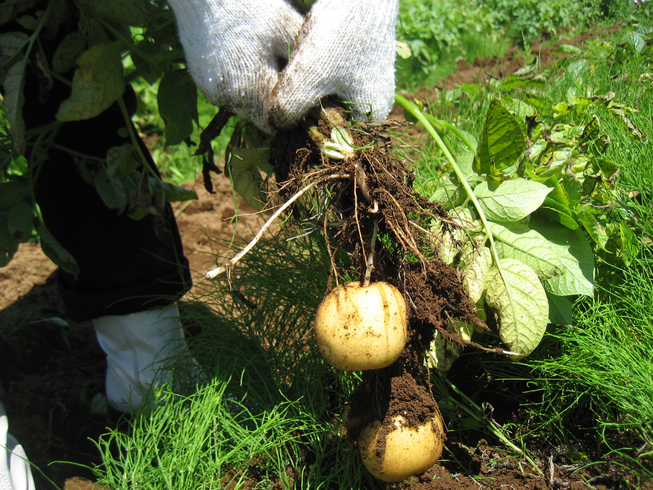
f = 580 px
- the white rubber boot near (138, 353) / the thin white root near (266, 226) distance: 0.358 m
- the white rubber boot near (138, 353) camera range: 0.709 m
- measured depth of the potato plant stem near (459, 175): 0.518 m
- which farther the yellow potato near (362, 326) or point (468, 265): point (468, 265)
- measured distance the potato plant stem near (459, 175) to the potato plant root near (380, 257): 0.107 m
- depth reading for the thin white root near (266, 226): 0.439 m
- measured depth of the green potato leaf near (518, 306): 0.484 m
